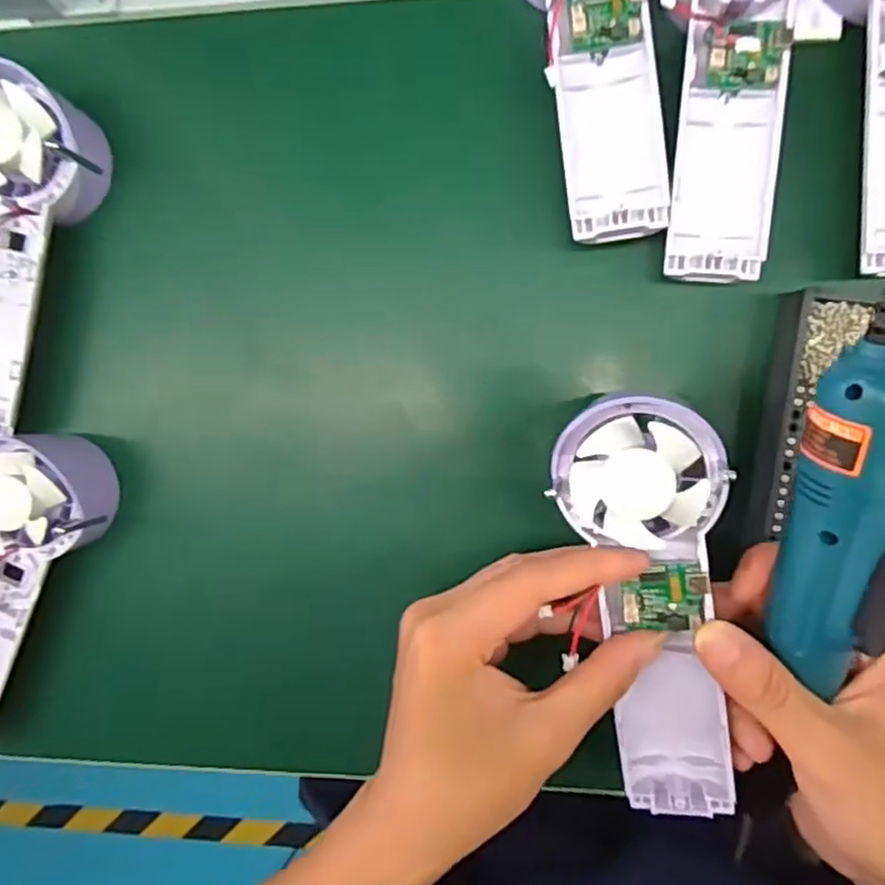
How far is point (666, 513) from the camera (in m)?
0.265
